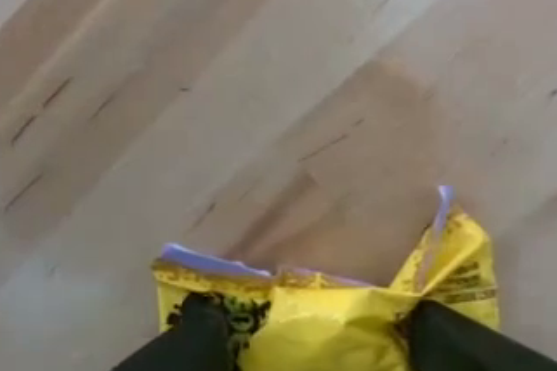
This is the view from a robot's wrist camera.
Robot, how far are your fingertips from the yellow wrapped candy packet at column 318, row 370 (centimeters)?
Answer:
About 1.1 cm.
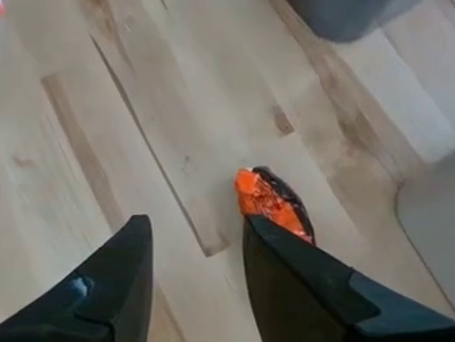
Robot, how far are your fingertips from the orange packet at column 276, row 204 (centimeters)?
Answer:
About 15.2 cm.
